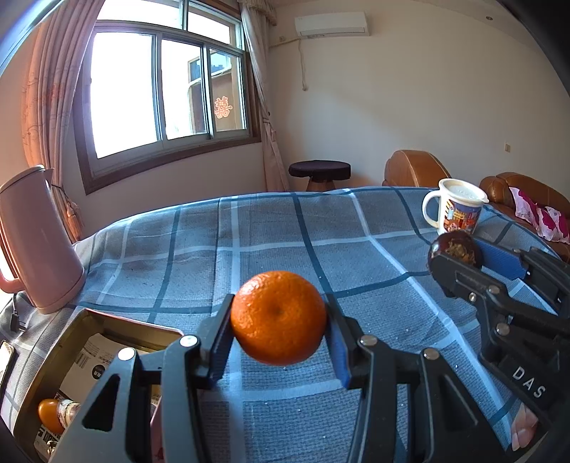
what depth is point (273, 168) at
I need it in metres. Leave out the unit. 2.256
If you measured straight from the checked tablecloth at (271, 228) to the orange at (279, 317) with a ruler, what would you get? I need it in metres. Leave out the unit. 0.248
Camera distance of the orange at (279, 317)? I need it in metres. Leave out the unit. 0.087
